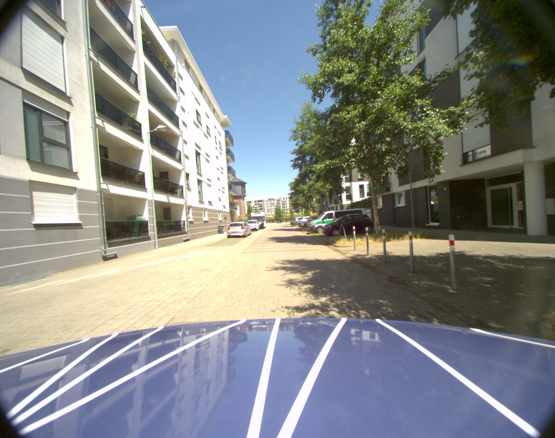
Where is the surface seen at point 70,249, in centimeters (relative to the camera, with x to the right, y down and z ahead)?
(-754, 102, 707)

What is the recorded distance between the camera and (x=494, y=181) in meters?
11.9

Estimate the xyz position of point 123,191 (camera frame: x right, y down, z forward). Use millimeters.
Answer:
(-7695, -1461, 9672)

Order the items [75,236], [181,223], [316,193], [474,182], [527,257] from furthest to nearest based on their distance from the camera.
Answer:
[316,193], [181,223], [474,182], [75,236], [527,257]

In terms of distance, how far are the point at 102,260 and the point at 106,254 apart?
1.09 feet

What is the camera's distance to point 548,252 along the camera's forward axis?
568 centimetres

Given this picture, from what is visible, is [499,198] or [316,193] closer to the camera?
[499,198]

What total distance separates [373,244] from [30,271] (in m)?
12.7

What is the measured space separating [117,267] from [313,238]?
11562 millimetres

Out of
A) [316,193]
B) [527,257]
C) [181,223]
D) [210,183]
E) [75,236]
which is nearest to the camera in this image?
[527,257]

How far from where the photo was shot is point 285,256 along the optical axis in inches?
337

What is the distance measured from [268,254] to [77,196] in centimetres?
780

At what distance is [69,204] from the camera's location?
23.6 feet

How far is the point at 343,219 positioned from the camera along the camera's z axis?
47.5ft

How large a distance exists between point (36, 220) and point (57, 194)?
1122mm

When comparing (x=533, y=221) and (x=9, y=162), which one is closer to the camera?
(x=9, y=162)

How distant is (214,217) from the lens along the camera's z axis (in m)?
23.2

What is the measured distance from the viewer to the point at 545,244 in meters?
6.79

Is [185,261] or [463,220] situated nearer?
[185,261]

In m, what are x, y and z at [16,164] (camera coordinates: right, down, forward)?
(-7.72, -1.68, 5.75)

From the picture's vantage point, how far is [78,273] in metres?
7.06

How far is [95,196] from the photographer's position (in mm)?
8093

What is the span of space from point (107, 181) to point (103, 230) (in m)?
2.20
